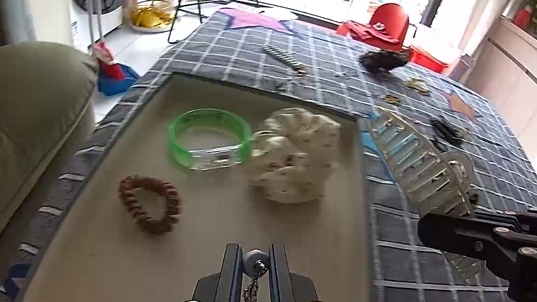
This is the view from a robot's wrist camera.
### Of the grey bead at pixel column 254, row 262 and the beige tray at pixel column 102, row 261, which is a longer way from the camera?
beige tray

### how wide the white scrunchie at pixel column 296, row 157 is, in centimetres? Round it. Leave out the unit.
7

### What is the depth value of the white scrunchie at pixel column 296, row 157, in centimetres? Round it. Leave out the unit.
23

